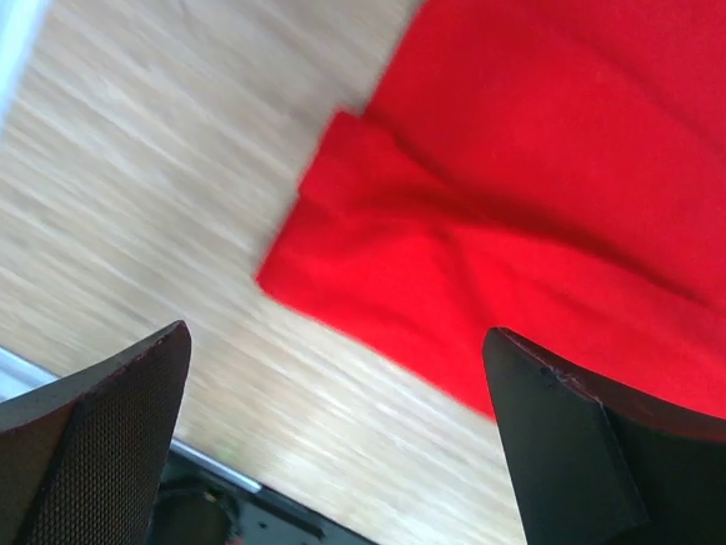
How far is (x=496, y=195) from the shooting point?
0.27m

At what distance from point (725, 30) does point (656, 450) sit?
244 mm

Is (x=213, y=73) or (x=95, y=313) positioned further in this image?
(x=95, y=313)

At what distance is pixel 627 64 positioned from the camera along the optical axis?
0.774ft

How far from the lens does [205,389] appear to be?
0.34 m

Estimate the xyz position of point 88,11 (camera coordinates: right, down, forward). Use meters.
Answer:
(-0.134, -0.127, 0.234)

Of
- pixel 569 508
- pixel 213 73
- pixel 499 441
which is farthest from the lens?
pixel 499 441

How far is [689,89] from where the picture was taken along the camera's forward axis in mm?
240

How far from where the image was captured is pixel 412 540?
0.40 m

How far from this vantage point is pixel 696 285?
0.29 meters

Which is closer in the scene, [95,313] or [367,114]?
[367,114]

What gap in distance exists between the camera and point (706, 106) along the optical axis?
0.799 ft

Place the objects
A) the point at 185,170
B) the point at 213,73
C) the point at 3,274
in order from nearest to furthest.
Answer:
the point at 213,73, the point at 185,170, the point at 3,274

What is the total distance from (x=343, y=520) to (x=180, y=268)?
24.4 centimetres

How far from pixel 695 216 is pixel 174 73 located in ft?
0.94

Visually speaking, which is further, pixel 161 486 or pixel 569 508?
pixel 161 486

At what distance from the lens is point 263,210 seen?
0.28 metres

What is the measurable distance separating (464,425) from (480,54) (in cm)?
23.7

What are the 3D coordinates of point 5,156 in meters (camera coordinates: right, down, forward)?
(-0.200, -0.065, 0.267)

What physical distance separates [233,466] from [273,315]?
0.14 meters

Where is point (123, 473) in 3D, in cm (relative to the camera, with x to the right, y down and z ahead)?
(-5.1, 4.2, 10.1)

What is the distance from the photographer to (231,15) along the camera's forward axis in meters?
0.23

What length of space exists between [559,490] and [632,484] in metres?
0.03
